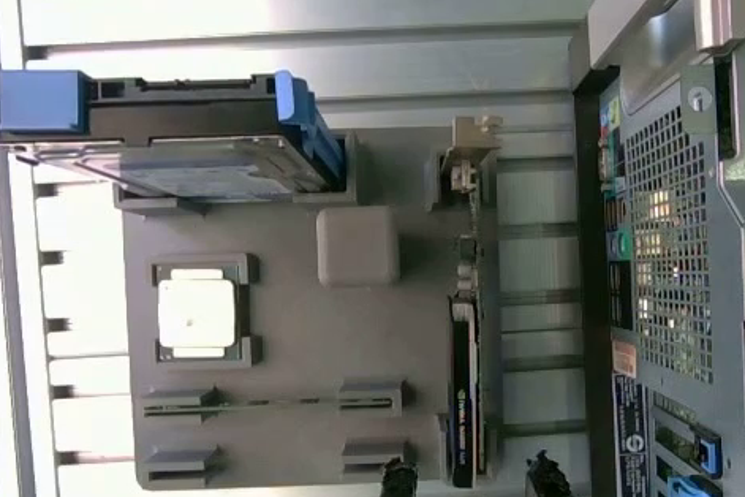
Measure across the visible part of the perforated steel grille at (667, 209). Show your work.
Real size ≈ 11.0 cm
Edges: (662, 118), (677, 371)
Apparent size = √((677 − 662)² + (371 − 118)²) = 253 px
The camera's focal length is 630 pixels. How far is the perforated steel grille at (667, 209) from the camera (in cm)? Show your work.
Depth = focal length × real size ÷ apparent size = 630 × 11.0 ÷ 253 = 27.4 cm
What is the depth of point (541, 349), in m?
0.376
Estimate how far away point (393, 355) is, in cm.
36.7
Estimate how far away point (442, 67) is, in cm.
36.8
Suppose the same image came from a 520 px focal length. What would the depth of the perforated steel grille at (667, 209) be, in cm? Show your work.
Depth = focal length × real size ÷ apparent size = 520 × 11.0 ÷ 253 = 22.6 cm
